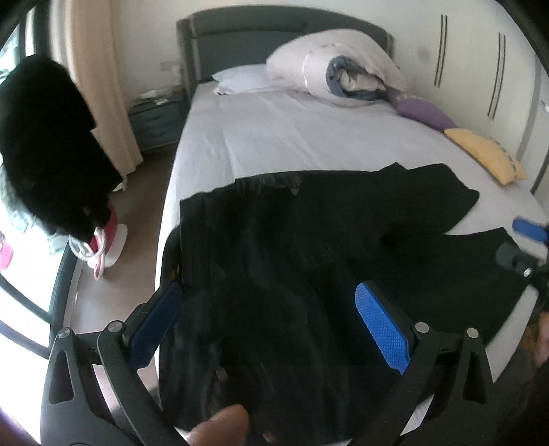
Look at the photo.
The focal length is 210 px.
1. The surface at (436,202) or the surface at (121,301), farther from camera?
the surface at (121,301)
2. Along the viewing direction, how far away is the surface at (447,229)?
0.288 m
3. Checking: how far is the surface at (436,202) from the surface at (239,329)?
0.424 m
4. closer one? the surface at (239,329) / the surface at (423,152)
the surface at (239,329)
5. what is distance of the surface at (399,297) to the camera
0.226 m
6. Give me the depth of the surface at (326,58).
0.715 m
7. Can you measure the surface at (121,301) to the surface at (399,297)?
1.115 m
